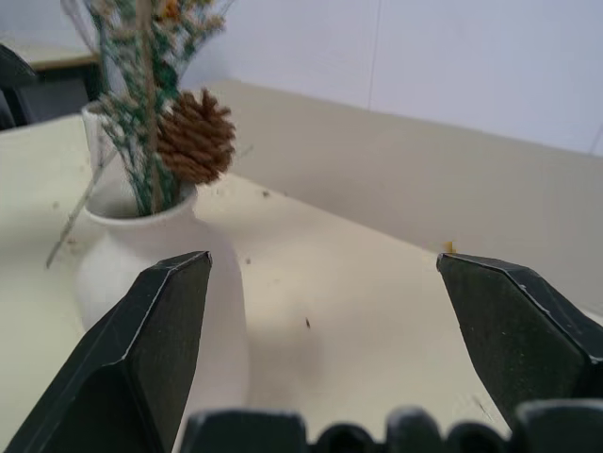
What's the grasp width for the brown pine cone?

I'd estimate 3.4 centimetres.

